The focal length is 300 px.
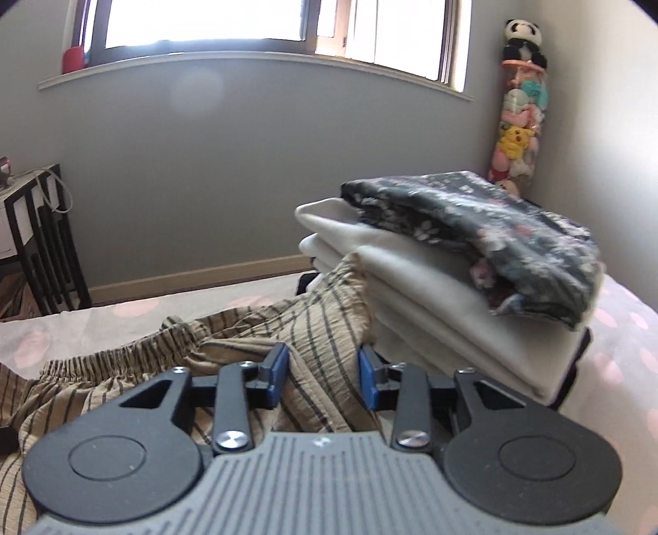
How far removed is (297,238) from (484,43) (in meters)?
1.468

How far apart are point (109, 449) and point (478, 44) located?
6.124 ft

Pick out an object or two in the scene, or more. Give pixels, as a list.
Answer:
- striped garment (312,329)

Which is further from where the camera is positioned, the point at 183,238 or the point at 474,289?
the point at 183,238

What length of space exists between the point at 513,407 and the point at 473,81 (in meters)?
1.738

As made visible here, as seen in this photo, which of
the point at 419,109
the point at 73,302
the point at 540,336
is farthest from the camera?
the point at 419,109

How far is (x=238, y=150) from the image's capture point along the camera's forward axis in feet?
3.325

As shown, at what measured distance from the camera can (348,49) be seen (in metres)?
1.060

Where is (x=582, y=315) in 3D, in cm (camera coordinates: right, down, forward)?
(15.5, 2.3, 13.5)

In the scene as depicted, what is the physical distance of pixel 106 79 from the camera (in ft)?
2.177

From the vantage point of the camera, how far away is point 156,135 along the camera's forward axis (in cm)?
85.8

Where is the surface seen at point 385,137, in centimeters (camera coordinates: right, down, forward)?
(26.5, -59.7, 121.8)

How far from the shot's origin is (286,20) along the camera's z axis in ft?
2.991

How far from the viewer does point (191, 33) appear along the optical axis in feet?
2.594

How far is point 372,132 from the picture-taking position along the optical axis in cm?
118.3

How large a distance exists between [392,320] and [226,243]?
40.96 inches

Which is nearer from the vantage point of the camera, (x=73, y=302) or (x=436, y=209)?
(x=436, y=209)

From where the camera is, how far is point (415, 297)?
21.0 cm
